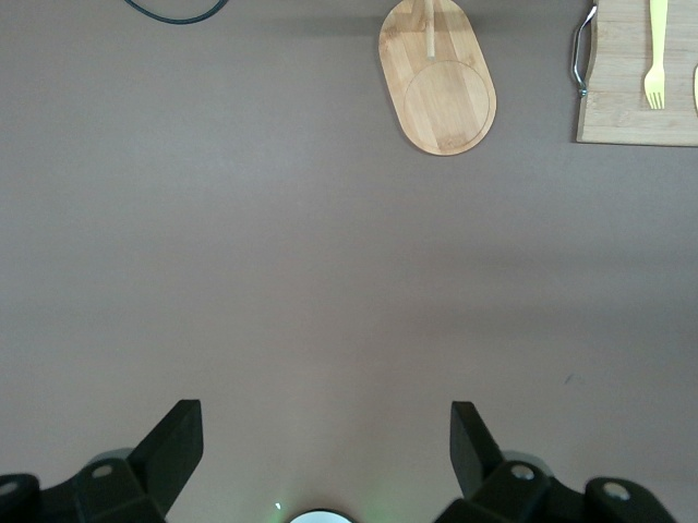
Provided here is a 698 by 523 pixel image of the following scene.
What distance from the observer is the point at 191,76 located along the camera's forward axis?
23.87 inches

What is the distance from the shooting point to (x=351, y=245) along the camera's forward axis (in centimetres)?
63.8

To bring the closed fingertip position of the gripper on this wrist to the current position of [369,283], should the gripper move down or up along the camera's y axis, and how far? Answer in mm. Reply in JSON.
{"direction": "up", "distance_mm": 35}

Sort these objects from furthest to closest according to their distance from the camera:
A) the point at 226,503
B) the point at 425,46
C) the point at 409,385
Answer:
the point at 226,503 > the point at 409,385 > the point at 425,46

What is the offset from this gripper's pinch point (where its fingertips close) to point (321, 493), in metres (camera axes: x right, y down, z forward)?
(-0.042, 0.320, 0.542)

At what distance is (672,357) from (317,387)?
0.555m

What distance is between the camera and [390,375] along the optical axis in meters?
0.669

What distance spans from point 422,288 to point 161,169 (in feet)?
1.413

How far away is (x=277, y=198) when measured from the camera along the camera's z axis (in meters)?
0.631

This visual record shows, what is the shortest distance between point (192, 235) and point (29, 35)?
36.1cm

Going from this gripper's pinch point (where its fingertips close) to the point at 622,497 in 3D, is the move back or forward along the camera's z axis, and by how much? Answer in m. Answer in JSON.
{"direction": "back", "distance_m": 0.072}

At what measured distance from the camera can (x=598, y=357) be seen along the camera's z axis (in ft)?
2.145

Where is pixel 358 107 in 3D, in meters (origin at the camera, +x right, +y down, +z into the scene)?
(0.008, -0.228, 0.606)

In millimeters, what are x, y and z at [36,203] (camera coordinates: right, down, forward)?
(-484, -96, 642)

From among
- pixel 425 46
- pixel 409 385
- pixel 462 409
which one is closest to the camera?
pixel 462 409

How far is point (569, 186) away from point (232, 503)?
74.4 cm

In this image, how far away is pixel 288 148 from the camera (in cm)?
61.9

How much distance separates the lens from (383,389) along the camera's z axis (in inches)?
26.51

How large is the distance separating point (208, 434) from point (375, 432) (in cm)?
27.6

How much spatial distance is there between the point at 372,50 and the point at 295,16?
118mm

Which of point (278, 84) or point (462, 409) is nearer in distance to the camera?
point (462, 409)

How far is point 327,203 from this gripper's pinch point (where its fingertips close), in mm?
491

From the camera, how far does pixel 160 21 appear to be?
595 mm

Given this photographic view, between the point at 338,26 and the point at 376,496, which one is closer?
the point at 338,26

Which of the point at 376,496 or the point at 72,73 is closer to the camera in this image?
the point at 72,73

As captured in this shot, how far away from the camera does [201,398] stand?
0.685 meters

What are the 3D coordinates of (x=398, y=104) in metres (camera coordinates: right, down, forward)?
(0.065, -0.229, 0.595)
